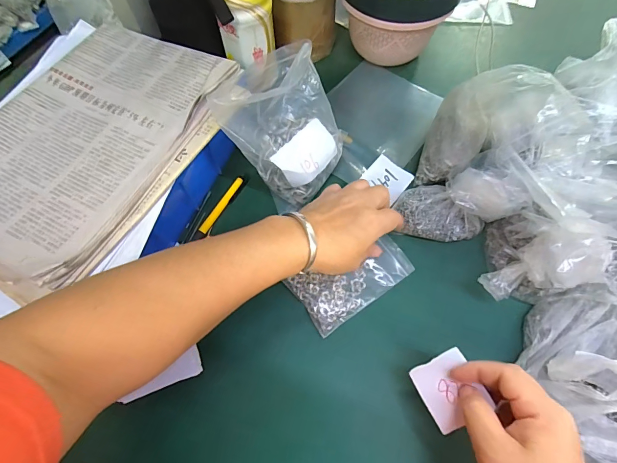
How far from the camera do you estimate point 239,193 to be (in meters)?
0.429

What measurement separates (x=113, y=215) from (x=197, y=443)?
21.5cm

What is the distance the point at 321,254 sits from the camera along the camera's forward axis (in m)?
0.297

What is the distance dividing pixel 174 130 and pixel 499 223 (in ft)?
1.166

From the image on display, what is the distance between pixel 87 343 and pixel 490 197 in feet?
1.185

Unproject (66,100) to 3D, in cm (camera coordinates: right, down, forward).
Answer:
(-24.8, -13.5, 36.5)

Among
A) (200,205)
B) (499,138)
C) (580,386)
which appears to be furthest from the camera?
(200,205)

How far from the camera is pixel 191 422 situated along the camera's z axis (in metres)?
0.328

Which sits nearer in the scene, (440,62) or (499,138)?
(499,138)

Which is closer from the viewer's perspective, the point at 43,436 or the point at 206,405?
the point at 43,436

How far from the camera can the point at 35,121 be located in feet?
1.150

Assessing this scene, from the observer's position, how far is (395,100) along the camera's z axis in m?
0.494

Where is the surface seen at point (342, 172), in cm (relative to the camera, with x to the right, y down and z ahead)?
(4.2, -7.3, 43.8)

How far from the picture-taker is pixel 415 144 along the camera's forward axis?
1.516 ft

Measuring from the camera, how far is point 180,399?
1.102ft

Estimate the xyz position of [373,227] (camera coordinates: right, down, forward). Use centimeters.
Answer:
(5.9, -0.4, 32.2)

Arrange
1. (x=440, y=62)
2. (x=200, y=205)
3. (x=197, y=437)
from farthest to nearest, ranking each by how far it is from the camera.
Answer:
(x=440, y=62) → (x=200, y=205) → (x=197, y=437)

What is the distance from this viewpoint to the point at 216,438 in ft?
1.061

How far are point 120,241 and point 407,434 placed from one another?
1.001ft

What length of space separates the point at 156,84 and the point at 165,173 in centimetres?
11.4

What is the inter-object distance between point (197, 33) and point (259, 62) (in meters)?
0.079

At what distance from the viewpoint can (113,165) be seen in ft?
1.077

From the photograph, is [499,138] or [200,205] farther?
[200,205]
